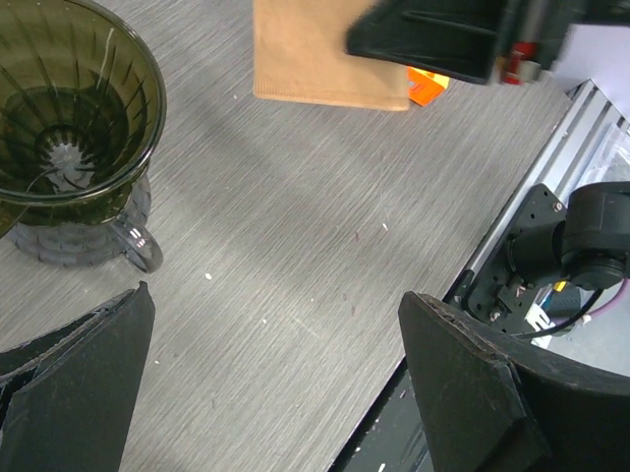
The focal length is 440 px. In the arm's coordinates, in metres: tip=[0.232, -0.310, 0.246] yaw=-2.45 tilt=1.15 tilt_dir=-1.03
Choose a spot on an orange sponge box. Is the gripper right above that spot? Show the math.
Orange sponge box: at (426, 83)
Going straight down, the gripper lands at: (189, 334)
Error right in the picture: about 0.226 m
Error up in the picture: about 0.262 m
Picture right, in the arm's axes = (cos(yaw), sin(yaw)) = (cos(-2.45), sin(-2.45)) = (-0.770, -0.638)
Picture up, in the arm's axes = (-sin(yaw), cos(yaw)) = (0.638, -0.770)
Move = error right * picture right + error up * picture up = 0.226 * (-0.770, -0.638) + 0.262 * (0.638, -0.770) = (-0.007, -0.346) m
New position = tip + move = (0.232, -0.310) + (-0.007, -0.346) = (0.225, -0.656) m
Distance to move = sqrt((-0.007)^2 + (-0.346)^2) = 0.346 m
Lined up (within 0.02 m)? 0.346 >= 0.02, so no
